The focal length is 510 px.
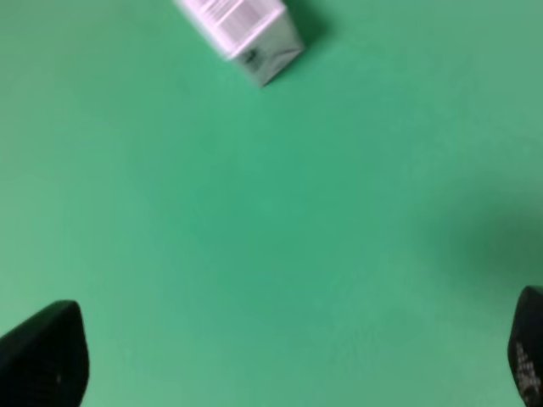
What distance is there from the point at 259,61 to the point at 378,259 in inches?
5.90

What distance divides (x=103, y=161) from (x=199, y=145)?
78 mm

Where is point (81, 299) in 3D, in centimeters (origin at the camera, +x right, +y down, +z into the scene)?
(-14.0, 7.3, 38.5)

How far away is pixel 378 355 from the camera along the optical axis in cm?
33.0

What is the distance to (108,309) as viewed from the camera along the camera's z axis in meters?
0.38

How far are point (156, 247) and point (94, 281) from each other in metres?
0.06

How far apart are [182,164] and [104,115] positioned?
0.07m

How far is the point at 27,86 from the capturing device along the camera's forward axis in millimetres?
414

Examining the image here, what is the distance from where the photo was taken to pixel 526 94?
321 mm

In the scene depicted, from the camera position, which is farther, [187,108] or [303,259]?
[187,108]

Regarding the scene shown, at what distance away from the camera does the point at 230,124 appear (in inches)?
14.52

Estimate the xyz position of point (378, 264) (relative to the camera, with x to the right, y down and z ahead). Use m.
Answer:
(0.070, 0.042, 0.335)

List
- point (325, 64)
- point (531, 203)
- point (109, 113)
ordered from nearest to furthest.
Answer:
point (531, 203), point (325, 64), point (109, 113)

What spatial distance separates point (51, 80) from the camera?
40.9cm

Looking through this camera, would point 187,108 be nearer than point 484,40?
No

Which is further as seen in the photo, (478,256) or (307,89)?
(307,89)

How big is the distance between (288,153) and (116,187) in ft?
0.43

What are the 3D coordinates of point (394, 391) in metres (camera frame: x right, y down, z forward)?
(0.077, 0.119, 0.326)

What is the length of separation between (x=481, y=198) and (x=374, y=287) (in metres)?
0.09

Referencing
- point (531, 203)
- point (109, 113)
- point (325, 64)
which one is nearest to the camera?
point (531, 203)

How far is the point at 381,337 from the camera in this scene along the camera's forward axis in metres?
0.33

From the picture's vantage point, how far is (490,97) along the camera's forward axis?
32.7cm

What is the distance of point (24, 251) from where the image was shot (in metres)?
0.40
